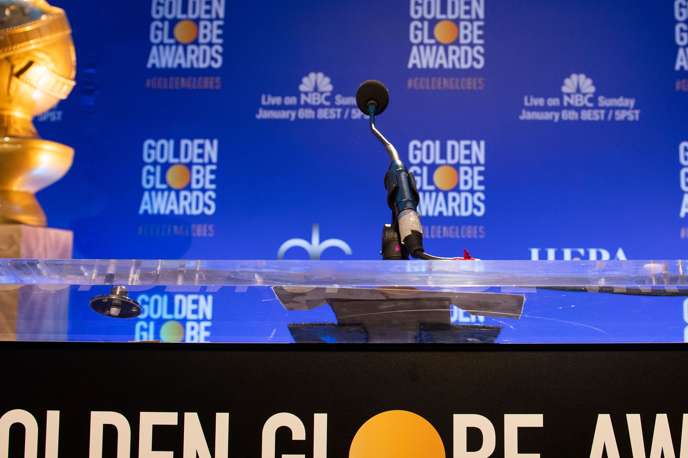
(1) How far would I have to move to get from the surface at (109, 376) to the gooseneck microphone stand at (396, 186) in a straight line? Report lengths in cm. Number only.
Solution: 41.0
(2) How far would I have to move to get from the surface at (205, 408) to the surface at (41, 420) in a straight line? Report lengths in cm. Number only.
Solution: 16.6
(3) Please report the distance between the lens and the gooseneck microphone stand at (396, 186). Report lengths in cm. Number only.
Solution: 90.6
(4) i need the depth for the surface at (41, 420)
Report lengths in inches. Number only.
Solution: 27.7
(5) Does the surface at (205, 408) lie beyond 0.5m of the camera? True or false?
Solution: true
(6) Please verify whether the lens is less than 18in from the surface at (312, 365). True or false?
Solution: false
